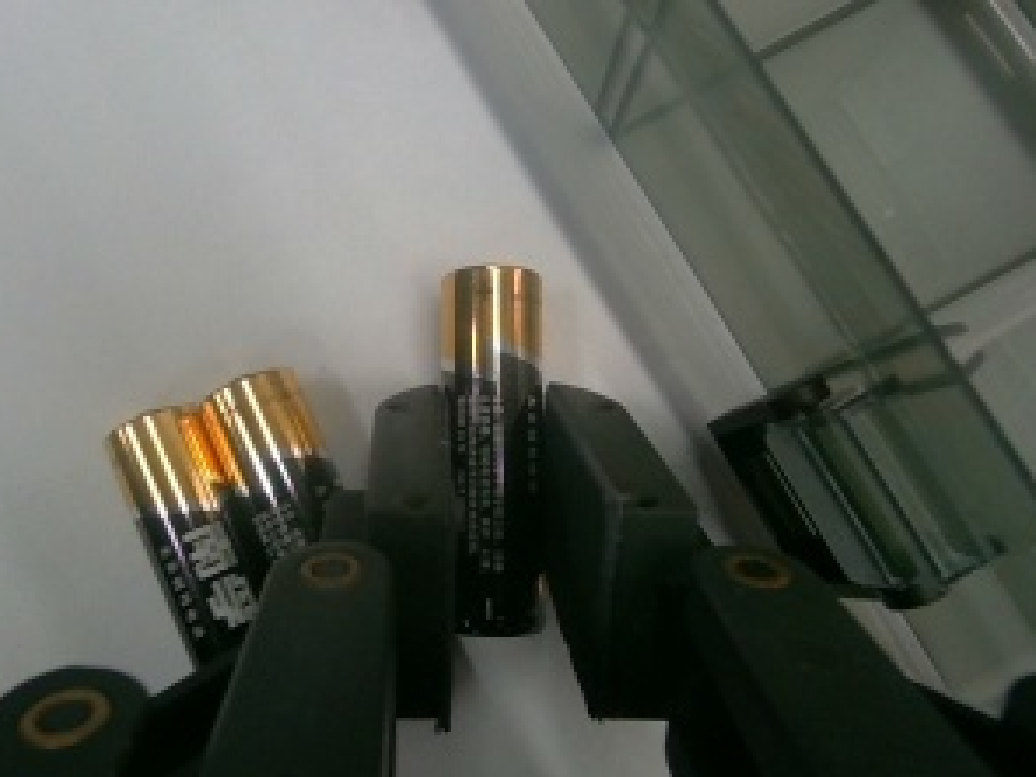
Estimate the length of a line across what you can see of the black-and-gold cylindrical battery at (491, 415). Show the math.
True size ≈ 4.2 cm
Edge pixels: (491, 267), (491, 635)
Size in pixels = 635 − 267 = 368 px
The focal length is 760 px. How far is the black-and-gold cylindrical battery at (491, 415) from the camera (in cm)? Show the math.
Depth = focal length × true size ÷ size in pixels = 760 × 4.2 ÷ 368 = 8.7 cm
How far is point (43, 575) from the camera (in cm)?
11.4
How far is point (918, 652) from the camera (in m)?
0.103
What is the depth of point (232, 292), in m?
0.117
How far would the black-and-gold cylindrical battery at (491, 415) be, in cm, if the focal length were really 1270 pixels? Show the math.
Depth = focal length × true size ÷ size in pixels = 1270 × 4.2 ÷ 368 = 14.5 cm
